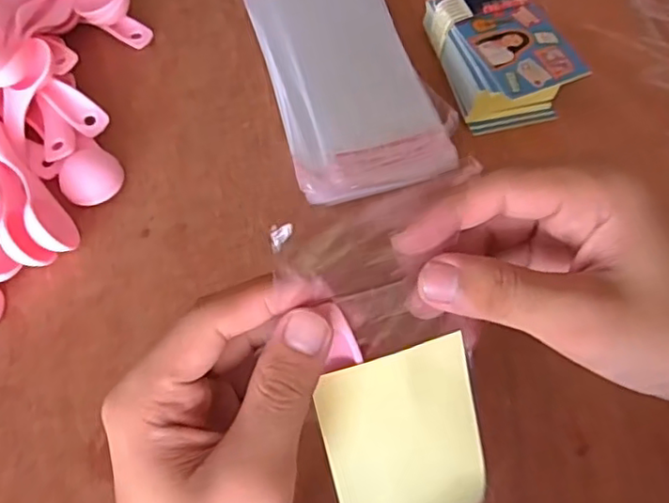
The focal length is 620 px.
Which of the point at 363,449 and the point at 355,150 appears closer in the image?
the point at 363,449

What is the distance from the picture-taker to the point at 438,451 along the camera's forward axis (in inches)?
9.56

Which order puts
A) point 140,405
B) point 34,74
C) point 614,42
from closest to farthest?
point 140,405
point 34,74
point 614,42

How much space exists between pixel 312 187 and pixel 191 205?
77mm

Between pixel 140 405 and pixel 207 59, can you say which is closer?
pixel 140 405

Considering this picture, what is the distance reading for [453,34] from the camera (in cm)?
40.2

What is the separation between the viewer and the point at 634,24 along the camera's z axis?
44.0 centimetres

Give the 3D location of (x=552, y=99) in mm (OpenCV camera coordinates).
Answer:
(146, -102, 406)

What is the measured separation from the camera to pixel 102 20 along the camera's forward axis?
1.414ft

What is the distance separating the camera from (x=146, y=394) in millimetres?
198

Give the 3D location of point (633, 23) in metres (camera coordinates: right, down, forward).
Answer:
(0.218, -0.167, 0.441)

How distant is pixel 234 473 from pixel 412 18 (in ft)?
1.20

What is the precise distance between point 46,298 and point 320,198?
0.540 ft

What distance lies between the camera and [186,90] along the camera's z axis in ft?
1.39

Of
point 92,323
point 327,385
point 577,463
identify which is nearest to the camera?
point 327,385

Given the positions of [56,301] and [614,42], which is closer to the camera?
[56,301]

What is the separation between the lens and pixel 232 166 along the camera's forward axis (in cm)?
39.2

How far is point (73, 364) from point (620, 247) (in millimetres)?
276

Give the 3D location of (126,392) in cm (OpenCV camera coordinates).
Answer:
(-6.7, 4.5, 20.1)

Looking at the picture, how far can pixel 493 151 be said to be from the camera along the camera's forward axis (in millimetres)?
394

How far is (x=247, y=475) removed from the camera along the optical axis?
18.8 centimetres

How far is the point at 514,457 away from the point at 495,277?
0.13 m

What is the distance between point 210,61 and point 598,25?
0.28 m
